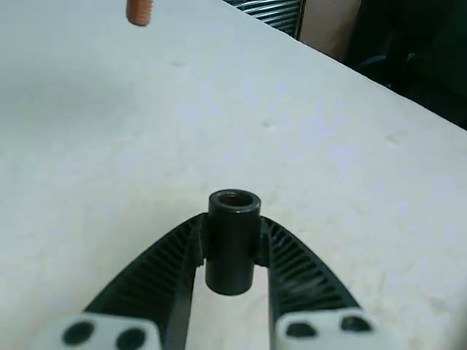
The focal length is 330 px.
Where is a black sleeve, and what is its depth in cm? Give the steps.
Pixel: (232, 240)
Opposite edges: (231, 189), (231, 295)
Size in pixels = 295 − 189 = 106 px
Physical size ≈ 4.3 cm
Distance from the camera = focal length × physical size / size in pixels = 330 × 4.3 / 106 = 13.4 cm
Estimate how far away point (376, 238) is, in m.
0.27
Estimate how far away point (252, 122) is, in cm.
34.6
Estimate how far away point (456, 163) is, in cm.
35.9
